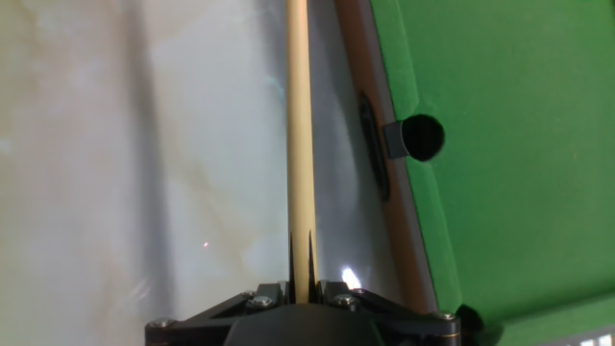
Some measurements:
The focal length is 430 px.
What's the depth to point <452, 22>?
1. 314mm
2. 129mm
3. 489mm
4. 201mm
1
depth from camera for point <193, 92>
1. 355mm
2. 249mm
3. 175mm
1
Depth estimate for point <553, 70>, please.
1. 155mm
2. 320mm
2
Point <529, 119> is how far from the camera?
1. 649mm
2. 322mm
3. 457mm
2
